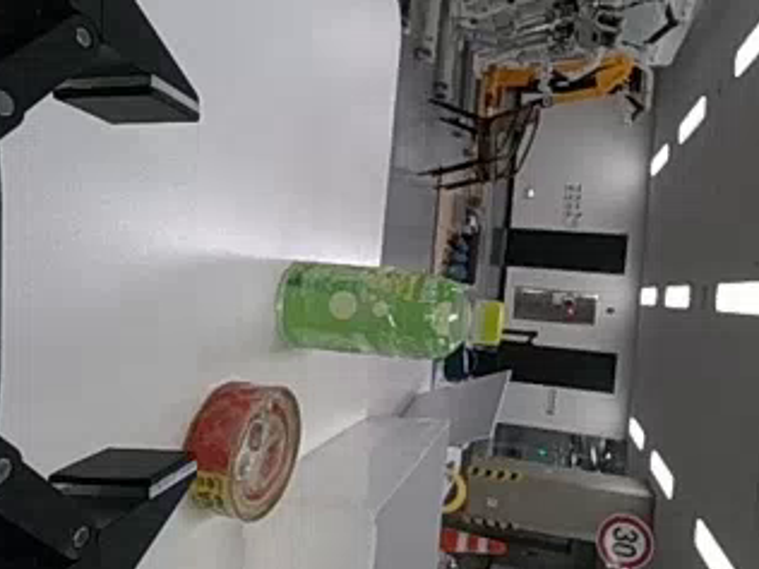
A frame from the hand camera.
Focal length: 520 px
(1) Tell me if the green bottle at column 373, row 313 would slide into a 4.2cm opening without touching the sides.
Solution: no
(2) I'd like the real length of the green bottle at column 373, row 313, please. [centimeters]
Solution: 13.3
